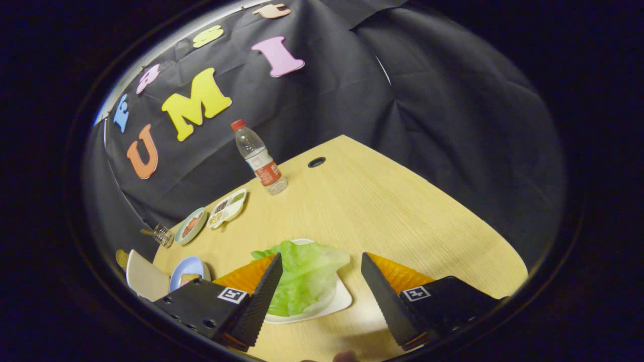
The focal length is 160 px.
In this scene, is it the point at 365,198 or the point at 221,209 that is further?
the point at 221,209

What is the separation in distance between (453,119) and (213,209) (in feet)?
3.305

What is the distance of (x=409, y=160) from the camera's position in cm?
85.1

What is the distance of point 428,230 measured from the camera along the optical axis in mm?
170

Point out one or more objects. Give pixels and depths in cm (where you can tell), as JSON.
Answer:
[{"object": "blue plate", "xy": [187, 268]}, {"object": "metal clip", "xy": [160, 234]}, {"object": "white tray", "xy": [339, 300], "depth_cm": 12.6}, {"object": "white toaster", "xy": [145, 276]}, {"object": "small green plate", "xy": [191, 225]}, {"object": "water bottle", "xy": [259, 158]}]

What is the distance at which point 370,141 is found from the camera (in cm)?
79.5

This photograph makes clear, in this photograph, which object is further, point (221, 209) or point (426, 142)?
point (426, 142)

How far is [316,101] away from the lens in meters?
0.657

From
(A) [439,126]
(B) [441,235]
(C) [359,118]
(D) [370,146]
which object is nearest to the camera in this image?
(B) [441,235]

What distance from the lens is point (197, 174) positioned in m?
0.629

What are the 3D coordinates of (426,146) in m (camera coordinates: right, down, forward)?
(0.483, -0.208, 0.656)

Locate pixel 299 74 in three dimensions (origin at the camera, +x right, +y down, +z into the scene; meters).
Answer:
(-0.125, -0.576, 0.563)

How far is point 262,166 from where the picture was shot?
0.374 m

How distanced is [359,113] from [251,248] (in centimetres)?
76.6

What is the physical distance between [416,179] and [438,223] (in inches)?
4.56

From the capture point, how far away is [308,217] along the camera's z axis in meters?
0.290

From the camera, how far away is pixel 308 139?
29.12 inches

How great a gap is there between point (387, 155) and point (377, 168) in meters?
0.559
